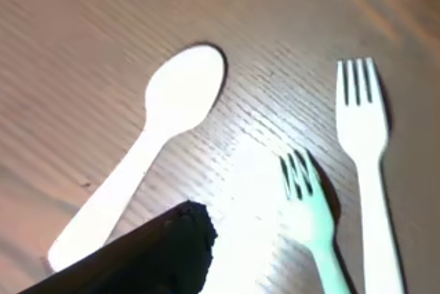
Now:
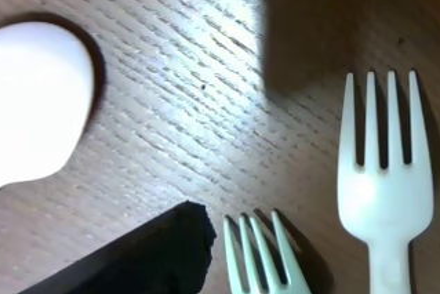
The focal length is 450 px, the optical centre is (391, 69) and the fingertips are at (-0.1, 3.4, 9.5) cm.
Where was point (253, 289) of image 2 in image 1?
[292, 197]
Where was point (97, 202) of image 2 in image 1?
[210, 150]
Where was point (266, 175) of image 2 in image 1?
[302, 126]
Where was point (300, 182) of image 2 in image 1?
[318, 129]
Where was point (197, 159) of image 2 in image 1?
[266, 118]
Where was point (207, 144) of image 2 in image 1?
[271, 108]
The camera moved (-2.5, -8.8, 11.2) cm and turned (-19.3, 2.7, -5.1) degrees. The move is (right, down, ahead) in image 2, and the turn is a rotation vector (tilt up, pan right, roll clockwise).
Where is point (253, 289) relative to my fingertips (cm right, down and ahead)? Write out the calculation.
Same point in image 1: (292, 197)
Lens distortion: small
With the camera's turn undone = (292, 197) rotated by (19.3, -2.7, 5.1) degrees = (269, 33)
Disparity in y = 33 − 289 = -256 px
Pixels from centre = 33 − 69 = -36 px
Depth = (focal length × move down − pixels from centre × move ahead) ÷ disparity = (450 × (-8.8) − (-36) × 11.2) ÷ (-256) = (-3960 − (-403.2)) ÷ (-256) = -3556.8 ÷ (-256) = 13.9 cm
Right of the camera = (x − centre x) × depth ÷ focal length = (253 − 391) × 13.9 ÷ 450 = -4.3 cm
Down from the camera = (y − centre y) × depth ÷ focal length = (289 − 69) × 13.9 ÷ 450 = 6.8 cm
From the fingertips = (right, down, depth) − fingertips = (-4.3, 6.8, 13.9) − (-0.1, 3.4, 9.5) = (-4.2, 3.4, 4.4) cm
Between the fingers? no
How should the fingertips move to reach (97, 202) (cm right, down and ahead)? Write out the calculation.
Same point in image 1: (210, 150)
Lens distortion: small
With the camera's turn undone = (210, 150) rotated by (19.3, -2.7, 5.1) degrees = (184, -21)
Disparity in y = -21 − 202 = -223 px
Pixels from centre = -21 − 69 = -90 px
Depth = (focal length × move down − pixels from centre × move ahead) ÷ disparity = (450 × (-8.8) − (-90) × 11.2) ÷ (-223) = (-3960 − (-1008)) ÷ (-223) = -2952 ÷ (-223) = 13.2 cm
Right of the camera = (x − centre x) × depth ÷ focal length = (97 − 391) × 13.2 ÷ 450 = -8.6 cm
Down from the camera = (y − centre y) × depth ÷ focal length = (202 − 69) × 13.2 ÷ 450 = 3.9 cm
From the fingertips = (right, down, depth) − fingertips = (-8.6, 3.9, 13.2) − (-0.1, 3.4, 9.5) = (-8.5, 0.5, 3.7) cm
Between the fingers? no
